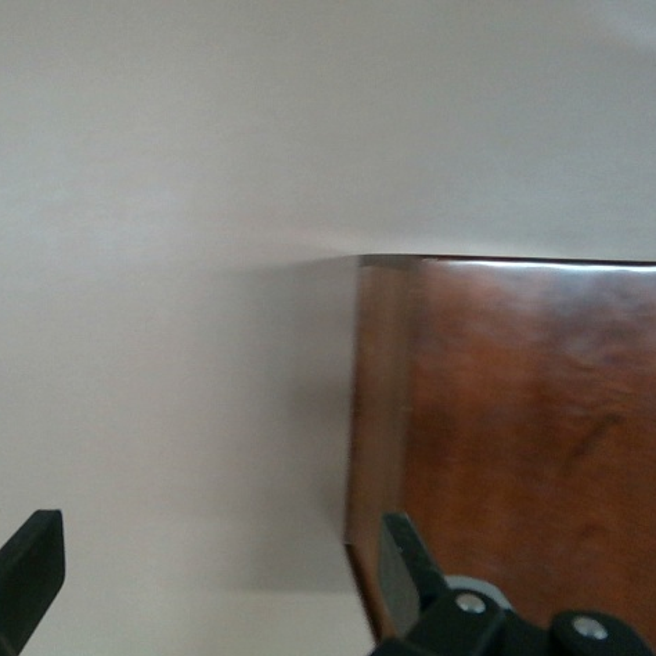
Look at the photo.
<question>On which side, left or right, of the fingers is the box at x=527, y=443?
A. left B. right</question>
<answer>B</answer>
<question>What forward advance puts the fingertips level with the box at x=527, y=443?
A. 23.9 centimetres B. 33.4 centimetres</question>
<answer>A</answer>
